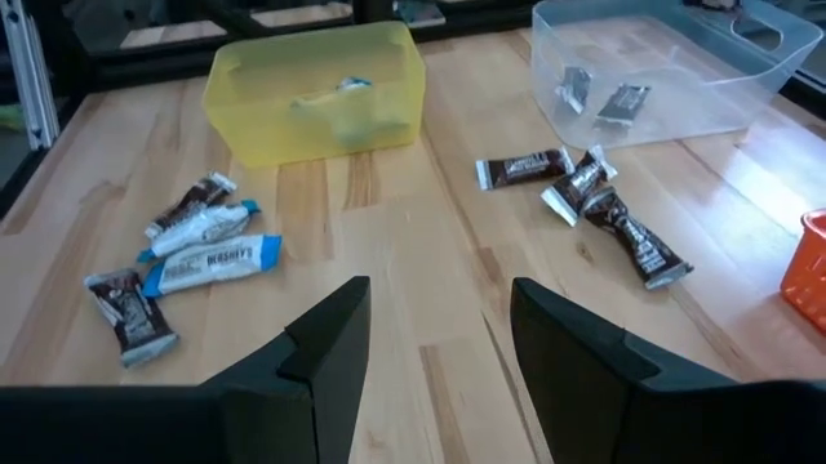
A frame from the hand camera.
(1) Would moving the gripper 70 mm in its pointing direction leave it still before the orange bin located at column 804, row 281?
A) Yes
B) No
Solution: A)
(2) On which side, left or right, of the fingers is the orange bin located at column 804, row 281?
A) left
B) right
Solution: B)
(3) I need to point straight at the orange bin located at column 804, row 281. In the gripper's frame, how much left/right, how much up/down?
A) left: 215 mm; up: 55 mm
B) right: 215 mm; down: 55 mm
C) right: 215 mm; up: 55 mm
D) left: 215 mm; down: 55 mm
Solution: B)
